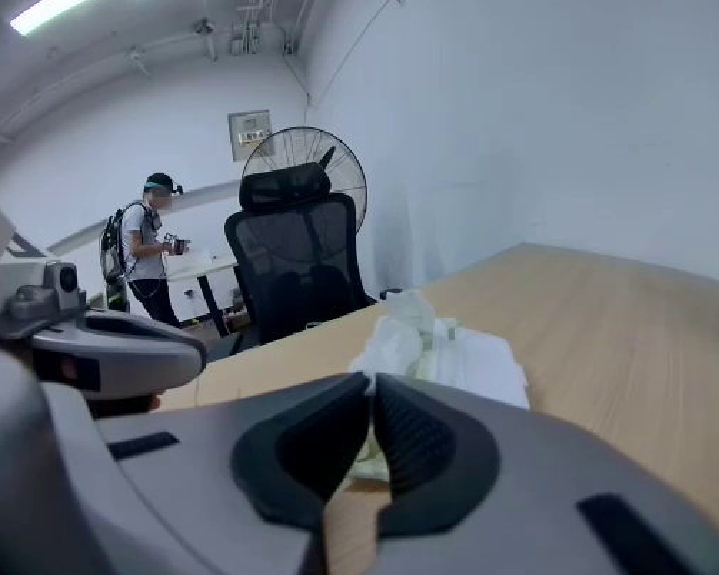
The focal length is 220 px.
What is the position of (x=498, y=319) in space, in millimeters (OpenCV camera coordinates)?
(204, 51, 283)

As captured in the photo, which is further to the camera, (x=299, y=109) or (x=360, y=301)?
(x=299, y=109)

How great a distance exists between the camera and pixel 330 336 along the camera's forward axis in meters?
0.336

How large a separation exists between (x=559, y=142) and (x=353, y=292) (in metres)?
0.873

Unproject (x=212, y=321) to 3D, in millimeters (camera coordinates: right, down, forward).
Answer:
(-1720, 411, 2298)

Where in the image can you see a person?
[152,249]

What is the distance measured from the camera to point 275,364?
0.294m

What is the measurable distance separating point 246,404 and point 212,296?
1.902m

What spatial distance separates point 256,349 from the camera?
1.104 ft

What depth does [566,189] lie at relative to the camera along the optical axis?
42.0 centimetres

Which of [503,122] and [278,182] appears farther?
[278,182]

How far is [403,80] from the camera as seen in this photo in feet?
2.558

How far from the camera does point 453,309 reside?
33.8 cm

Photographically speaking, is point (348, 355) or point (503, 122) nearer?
point (348, 355)

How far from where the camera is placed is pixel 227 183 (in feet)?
6.381

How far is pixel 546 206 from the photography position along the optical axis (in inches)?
19.41

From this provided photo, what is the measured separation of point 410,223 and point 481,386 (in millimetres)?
1094

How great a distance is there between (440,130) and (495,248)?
54.5cm
